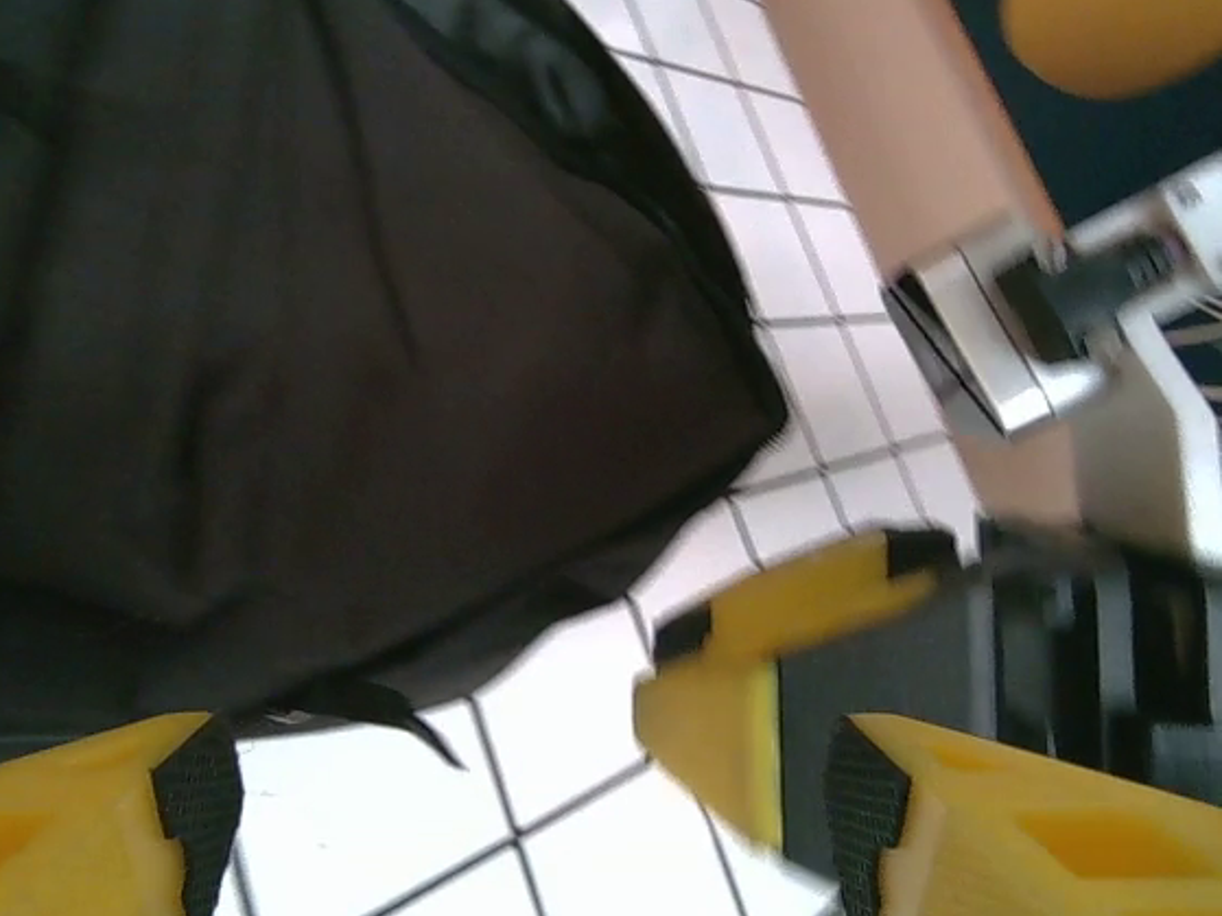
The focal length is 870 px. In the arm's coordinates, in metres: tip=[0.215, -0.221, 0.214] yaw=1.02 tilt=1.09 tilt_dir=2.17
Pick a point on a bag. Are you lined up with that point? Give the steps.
Bag: at (291, 353)
Spot straight below the gripper: (204, 814)
Offset right in the picture ≈ 0.004 m
Offset up in the picture ≈ 0.109 m
Picture right, in the arm's axes = (cos(yaw), sin(yaw)) = (cos(1.02), sin(1.02)) = (0.523, 0.852)
Picture up, in the arm's axes = (-sin(yaw), cos(yaw)) = (-0.852, 0.523)
Move = offset right × picture right + offset up × picture up = 0.004 × (0.523, 0.852) + 0.109 × (-0.852, 0.523) = (-0.091, 0.060) m
Goal = tip + move = (0.215, -0.221) + (-0.091, 0.060) = (0.124, -0.161) m
Length of the move = √((-0.091)² + 0.060²) = 0.109 m
Lined up (within 0.02 m)? 0.109 ≥ 0.02, so no
